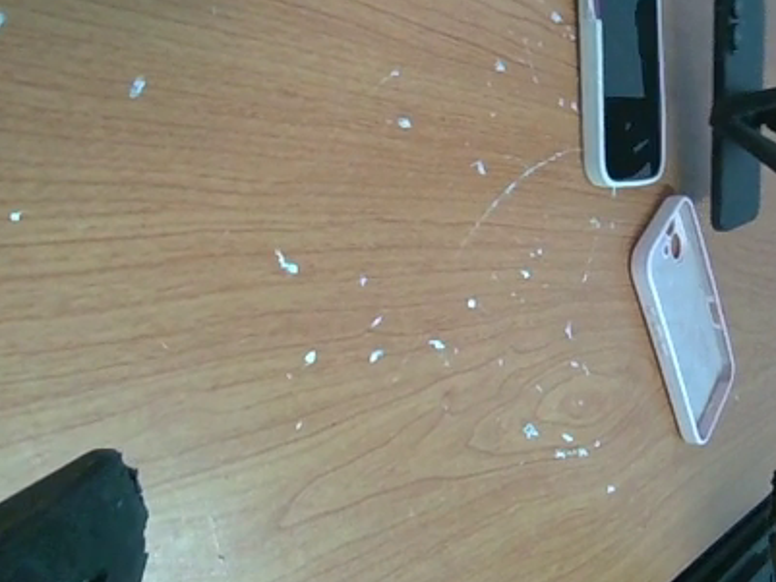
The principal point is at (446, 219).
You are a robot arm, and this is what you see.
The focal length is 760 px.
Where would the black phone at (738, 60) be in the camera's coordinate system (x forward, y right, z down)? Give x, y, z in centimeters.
(44.2, 17.1, -9.3)
